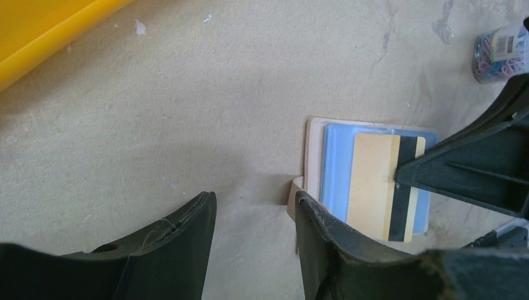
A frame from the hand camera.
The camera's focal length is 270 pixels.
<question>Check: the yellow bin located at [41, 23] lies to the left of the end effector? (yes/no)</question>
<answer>Yes</answer>
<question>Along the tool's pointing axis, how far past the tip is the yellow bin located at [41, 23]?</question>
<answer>0.013 meters</answer>
